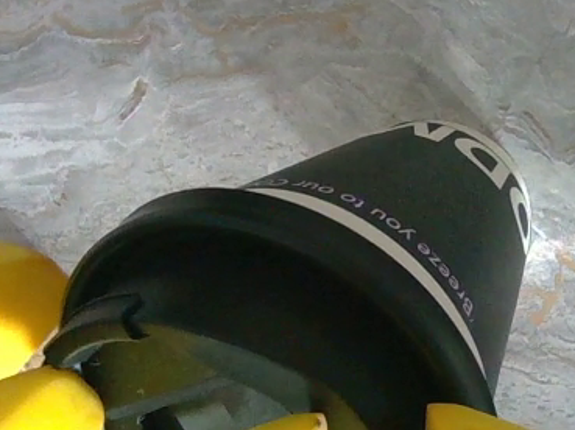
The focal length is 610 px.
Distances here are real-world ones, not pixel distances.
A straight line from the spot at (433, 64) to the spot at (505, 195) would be 0.05 meters long.
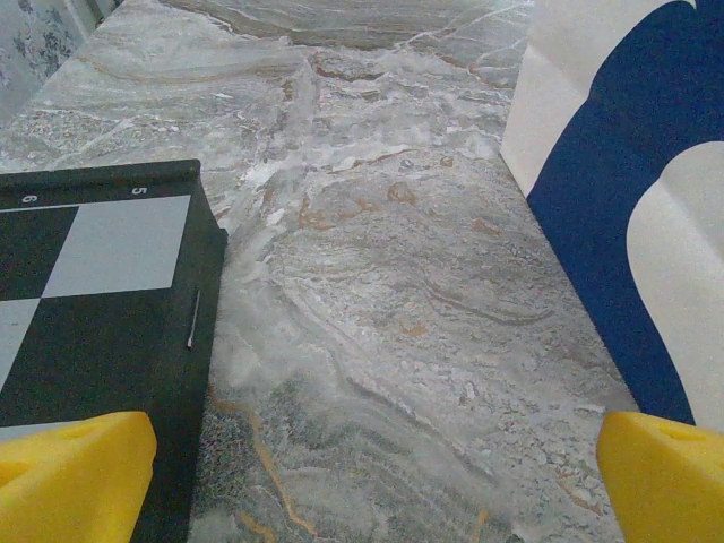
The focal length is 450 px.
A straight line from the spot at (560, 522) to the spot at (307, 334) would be 0.10 meters long.
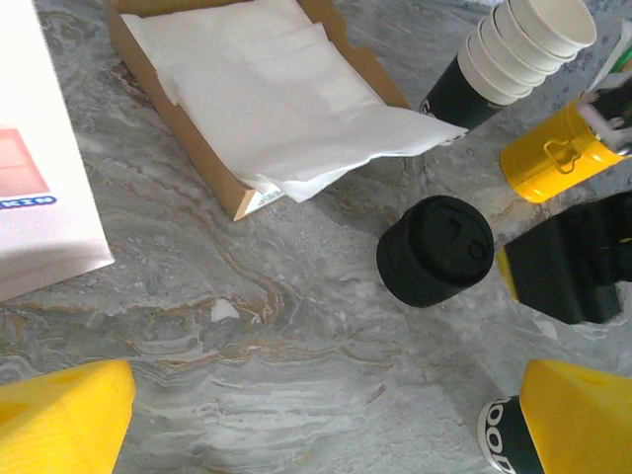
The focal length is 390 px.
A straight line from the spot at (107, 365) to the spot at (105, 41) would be 0.38 meters long.
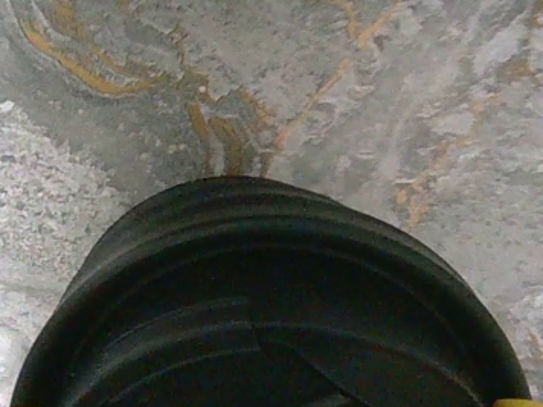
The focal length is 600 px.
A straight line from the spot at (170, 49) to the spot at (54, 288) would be 0.07 meters long.
